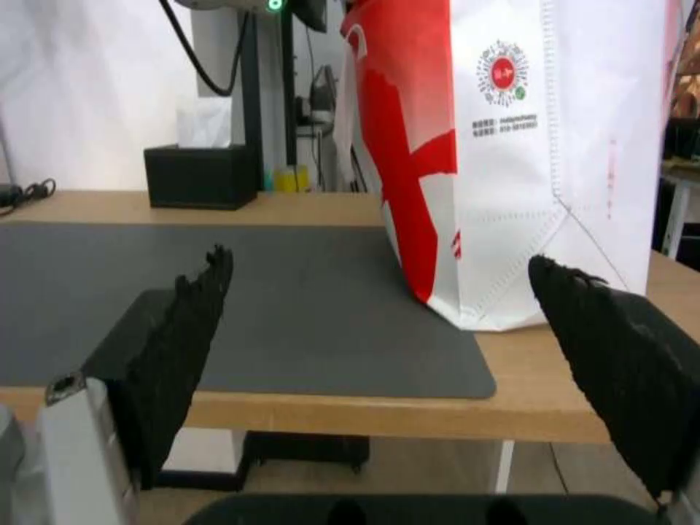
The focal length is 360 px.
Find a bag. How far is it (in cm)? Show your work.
Location: (510, 146)
Edges: (372, 165), (659, 165)
Size in pixels = 659 - 372 = 287 px
Physical size ~ 27.3 cm
Distance from the camera = focal length * physical size / size in pixels = 360 * 27.3 / 287 = 34.2 cm
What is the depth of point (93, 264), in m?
0.498
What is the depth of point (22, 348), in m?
0.334
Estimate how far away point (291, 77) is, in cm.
141.0
